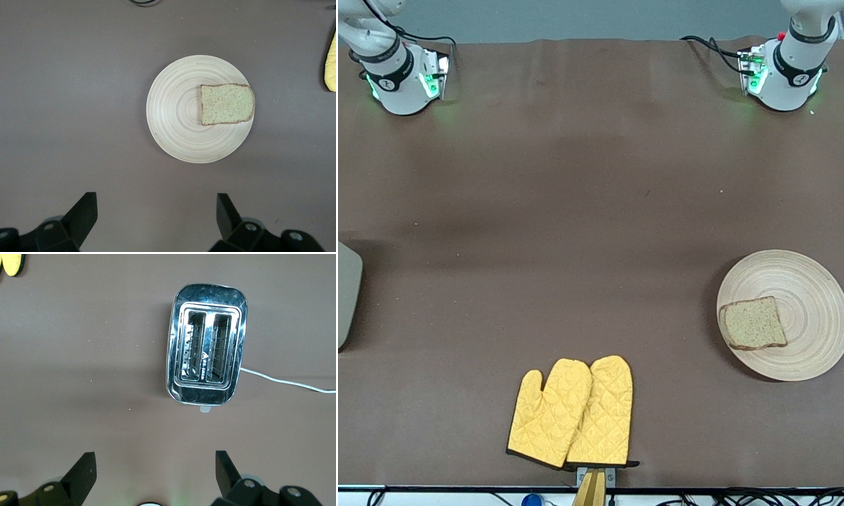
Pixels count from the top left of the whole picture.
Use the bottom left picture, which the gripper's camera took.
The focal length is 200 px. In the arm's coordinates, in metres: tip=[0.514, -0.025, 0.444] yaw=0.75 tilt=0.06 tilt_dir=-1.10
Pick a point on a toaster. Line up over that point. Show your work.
Toaster: at (208, 348)
Spot straight below the gripper: (165, 385)
Error right in the image ≈ 0.090 m
Error up in the image ≈ 0.079 m
Image right, in the arm's axes = (cos(yaw), sin(yaw)) = (cos(0.75), sin(0.75)) = (0.732, 0.682)
Image up, in the arm's axes = (-sin(yaw), cos(yaw)) = (-0.682, 0.732)
Move = error right × image right + error up × image up = 0.090 × (0.732, 0.682) + 0.079 × (-0.682, 0.732) = (0.012, 0.119) m
Goal = tip + move = (0.514, -0.025) + (0.012, 0.119) = (0.526, 0.094) m
Length of the move = √(0.012² + 0.119²) = 0.120 m
Lined up already (within 0.02 m)? 0.120 ≥ 0.02, so no
